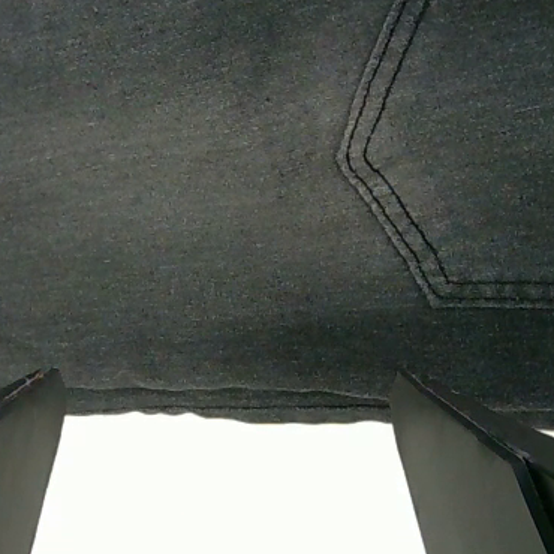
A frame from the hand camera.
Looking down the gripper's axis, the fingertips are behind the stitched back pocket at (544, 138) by 75mm.
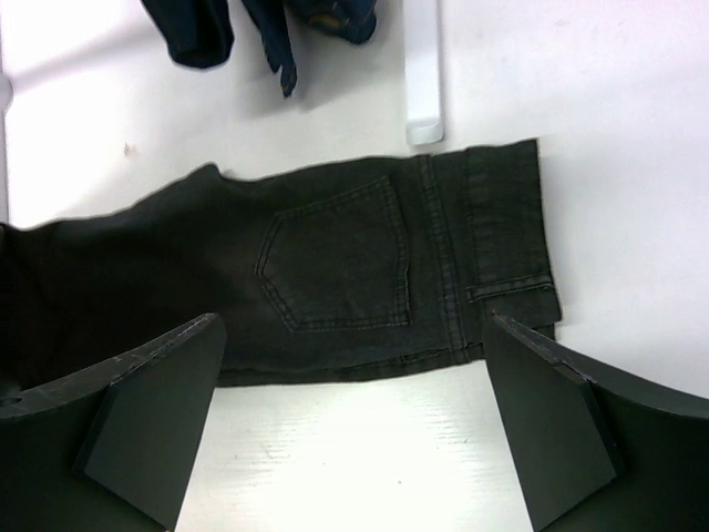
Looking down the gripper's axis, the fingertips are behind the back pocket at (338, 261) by 155mm.
